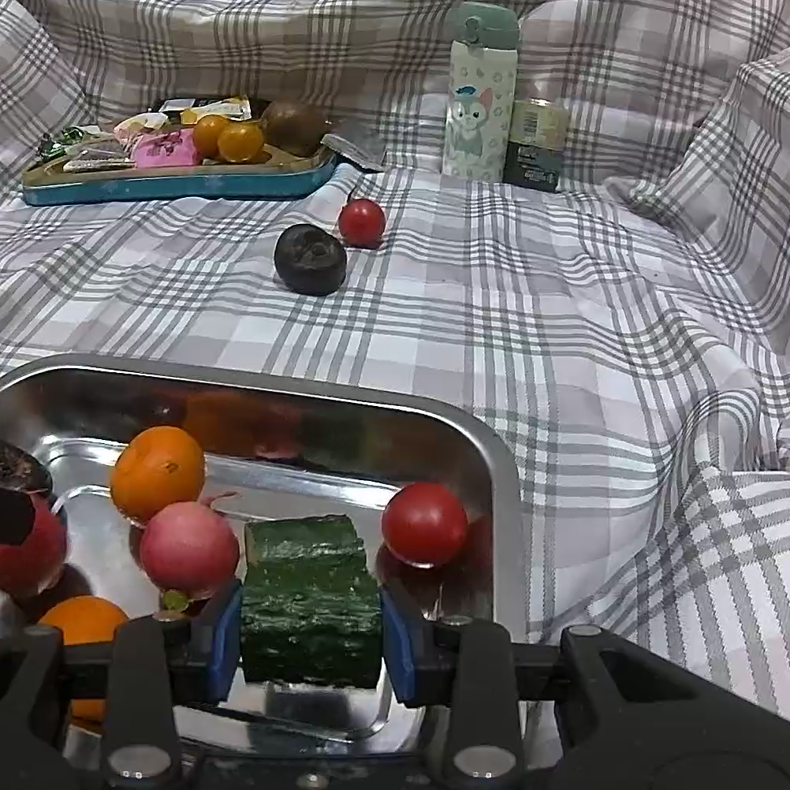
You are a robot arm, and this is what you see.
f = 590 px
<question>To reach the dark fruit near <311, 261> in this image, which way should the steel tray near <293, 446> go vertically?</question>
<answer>up</answer>
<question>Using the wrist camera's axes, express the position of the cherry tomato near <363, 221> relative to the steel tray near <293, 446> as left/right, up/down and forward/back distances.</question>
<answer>right by 4.3 cm, up by 15.7 cm and forward by 11.8 cm</answer>
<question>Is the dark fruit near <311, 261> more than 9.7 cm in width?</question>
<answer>no</answer>
